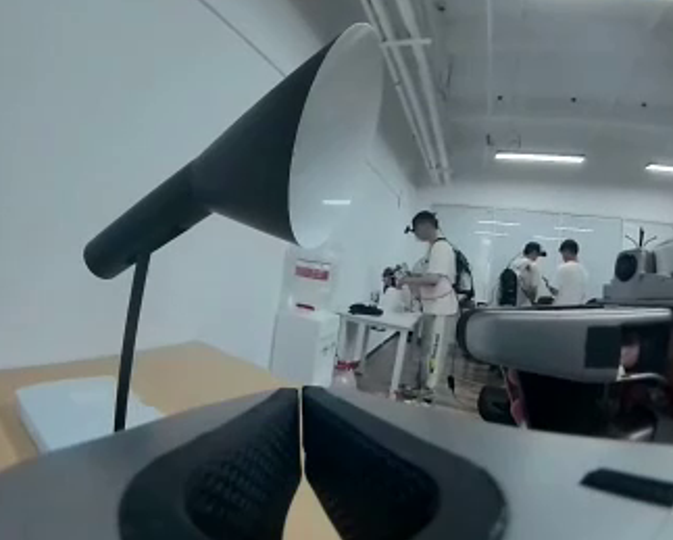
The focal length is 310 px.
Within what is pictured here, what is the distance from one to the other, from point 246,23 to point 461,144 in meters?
4.444

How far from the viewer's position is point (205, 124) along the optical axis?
1.074 meters

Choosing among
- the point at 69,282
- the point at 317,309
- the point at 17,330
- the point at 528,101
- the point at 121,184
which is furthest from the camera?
the point at 528,101

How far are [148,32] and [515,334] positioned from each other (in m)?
1.237

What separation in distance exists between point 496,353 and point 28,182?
3.262 feet

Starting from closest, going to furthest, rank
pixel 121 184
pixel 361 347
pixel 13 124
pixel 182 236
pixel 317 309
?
1. pixel 13 124
2. pixel 121 184
3. pixel 182 236
4. pixel 317 309
5. pixel 361 347

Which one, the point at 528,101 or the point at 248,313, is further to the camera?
the point at 528,101

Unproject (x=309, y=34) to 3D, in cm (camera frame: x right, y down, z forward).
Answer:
(-13.3, -147.9, 164.2)

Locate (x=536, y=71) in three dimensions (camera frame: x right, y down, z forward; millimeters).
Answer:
(2390, -2171, 2937)

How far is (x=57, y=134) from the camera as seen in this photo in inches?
23.53

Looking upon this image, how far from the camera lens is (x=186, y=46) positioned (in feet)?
2.951

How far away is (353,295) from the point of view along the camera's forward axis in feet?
9.410

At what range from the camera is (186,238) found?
43.60 inches

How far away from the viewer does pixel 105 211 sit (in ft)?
2.587

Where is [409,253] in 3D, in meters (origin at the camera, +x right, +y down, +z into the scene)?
(1.151, -0.250, 4.950)

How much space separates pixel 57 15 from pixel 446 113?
449.7 cm

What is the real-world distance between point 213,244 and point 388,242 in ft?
9.221

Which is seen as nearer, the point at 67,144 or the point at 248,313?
the point at 67,144

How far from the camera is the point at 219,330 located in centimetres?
136.3

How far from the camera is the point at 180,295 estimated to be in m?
1.125

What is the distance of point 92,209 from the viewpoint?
0.748 meters

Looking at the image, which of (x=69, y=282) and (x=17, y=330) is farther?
(x=69, y=282)

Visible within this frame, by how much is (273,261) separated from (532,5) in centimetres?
311.4
